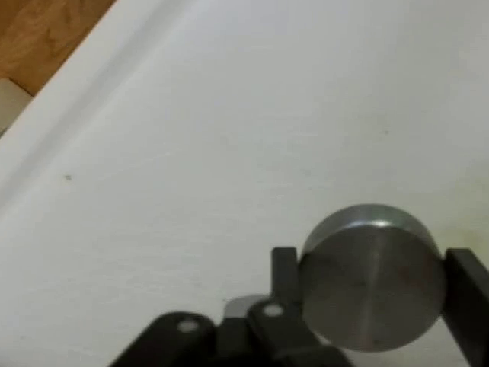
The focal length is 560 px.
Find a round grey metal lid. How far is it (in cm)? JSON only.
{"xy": [374, 292], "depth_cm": 15.9}
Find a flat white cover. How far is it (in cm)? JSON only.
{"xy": [194, 179], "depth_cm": 22.9}
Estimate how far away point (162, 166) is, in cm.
22.6
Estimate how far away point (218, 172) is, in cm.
22.8
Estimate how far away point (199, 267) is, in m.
0.244
